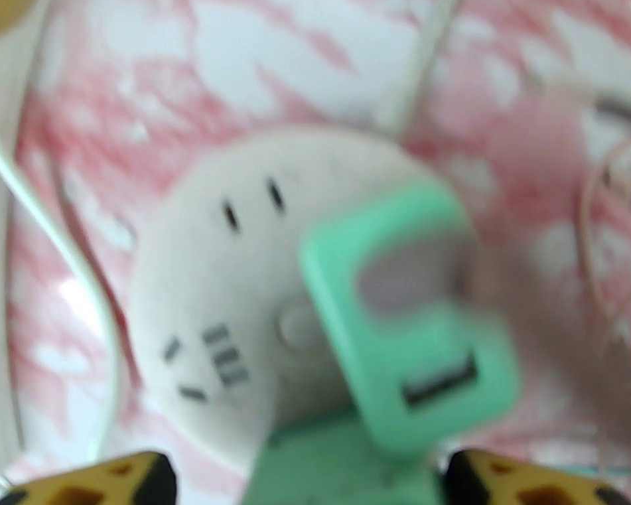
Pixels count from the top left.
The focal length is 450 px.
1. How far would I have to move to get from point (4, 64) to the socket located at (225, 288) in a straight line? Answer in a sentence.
The distance from point (4, 64) to the socket located at (225, 288) is 12.7 centimeters.
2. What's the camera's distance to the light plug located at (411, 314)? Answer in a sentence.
The light plug located at (411, 314) appears at a camera distance of 7.2 centimeters.
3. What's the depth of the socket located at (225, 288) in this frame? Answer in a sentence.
The estimated depth of the socket located at (225, 288) from the camera is 11.2 centimeters.
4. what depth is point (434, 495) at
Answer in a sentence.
The camera sees point (434, 495) at a depth of 6.4 centimeters.
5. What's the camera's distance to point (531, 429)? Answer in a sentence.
The distance from the camera to point (531, 429) is 13.6 centimeters.
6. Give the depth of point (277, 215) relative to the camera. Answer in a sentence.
The distance from the camera to point (277, 215) comes out to 11.0 centimeters.
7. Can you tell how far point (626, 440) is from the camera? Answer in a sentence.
Looking through the camera, point (626, 440) is about 13.2 centimeters away.
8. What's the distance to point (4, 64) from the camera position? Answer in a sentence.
The range from the camera to point (4, 64) is 12.4 centimeters.
